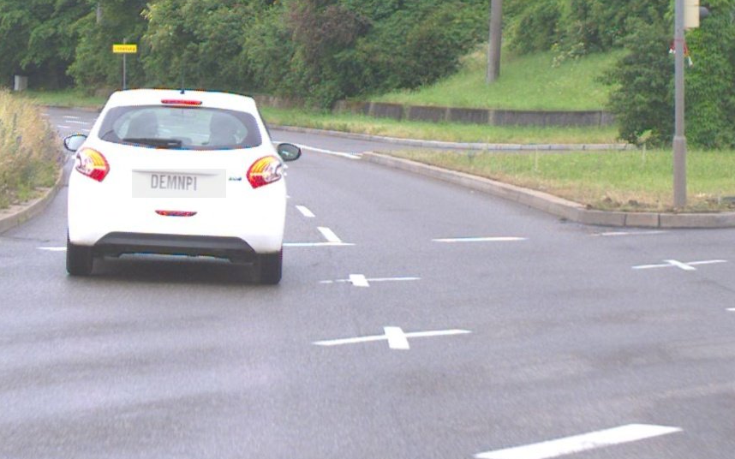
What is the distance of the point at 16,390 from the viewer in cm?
1451

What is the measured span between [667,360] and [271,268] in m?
5.06

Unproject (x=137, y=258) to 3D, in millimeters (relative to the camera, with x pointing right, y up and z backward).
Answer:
(-1724, -215, -21951)

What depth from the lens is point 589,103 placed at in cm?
7444

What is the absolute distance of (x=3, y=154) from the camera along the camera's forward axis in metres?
31.2

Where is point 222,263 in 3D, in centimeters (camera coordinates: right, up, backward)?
(-110, -26, -2216)

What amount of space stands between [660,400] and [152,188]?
7.10m

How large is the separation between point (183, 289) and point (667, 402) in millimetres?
6756

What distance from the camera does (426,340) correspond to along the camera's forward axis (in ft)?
60.2

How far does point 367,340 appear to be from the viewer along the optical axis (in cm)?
1824

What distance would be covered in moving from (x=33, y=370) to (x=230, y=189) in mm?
6048

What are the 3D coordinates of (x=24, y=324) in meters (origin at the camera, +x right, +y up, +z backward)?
(-2.19, -0.60, -18.70)

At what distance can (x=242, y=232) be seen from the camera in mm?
21428

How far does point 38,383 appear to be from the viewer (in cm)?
1516

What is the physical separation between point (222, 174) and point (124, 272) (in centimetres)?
219

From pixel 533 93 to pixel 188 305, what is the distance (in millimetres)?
59418

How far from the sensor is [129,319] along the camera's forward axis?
19.0m

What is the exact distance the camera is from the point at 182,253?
21404 mm
